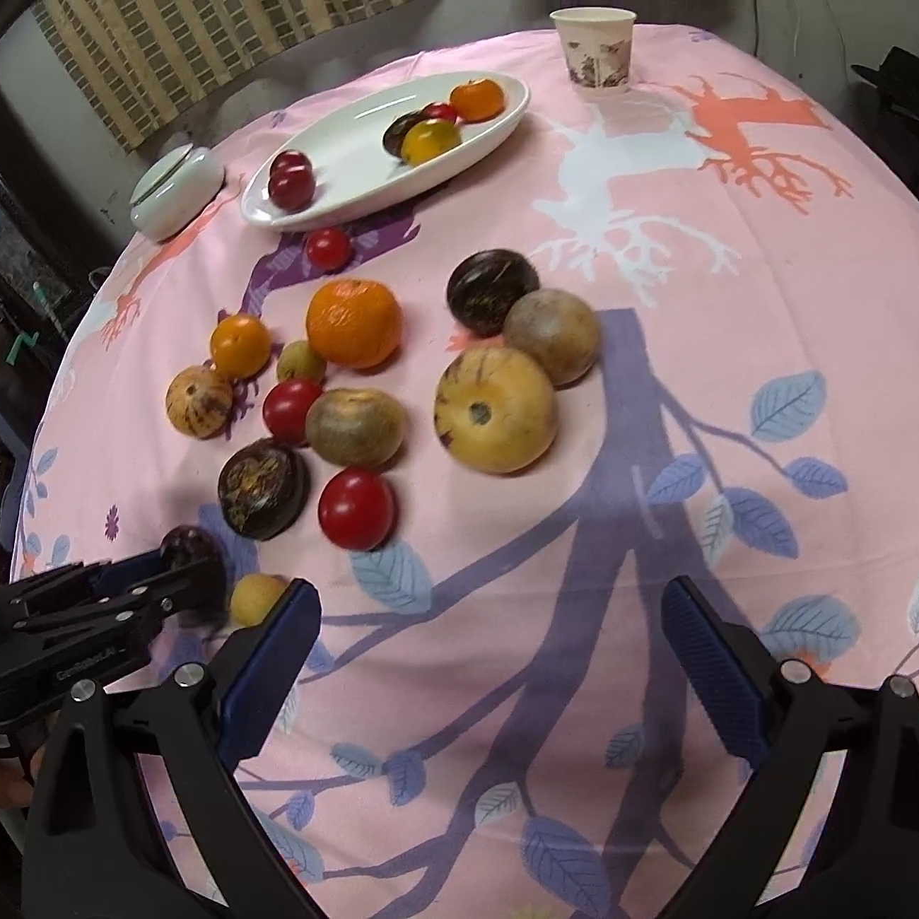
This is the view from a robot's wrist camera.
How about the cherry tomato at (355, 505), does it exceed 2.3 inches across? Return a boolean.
False
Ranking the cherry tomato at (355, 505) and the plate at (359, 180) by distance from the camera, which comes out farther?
The plate
